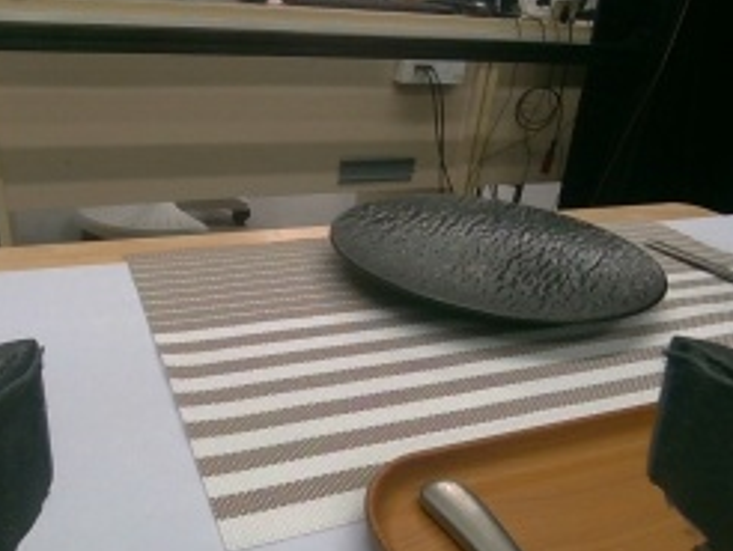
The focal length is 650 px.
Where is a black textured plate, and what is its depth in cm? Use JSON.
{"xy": [502, 260], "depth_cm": 43.2}
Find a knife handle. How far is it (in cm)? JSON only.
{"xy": [454, 507], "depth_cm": 22.1}
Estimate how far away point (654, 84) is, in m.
1.34
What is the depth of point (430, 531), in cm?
21.8
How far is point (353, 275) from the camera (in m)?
0.42
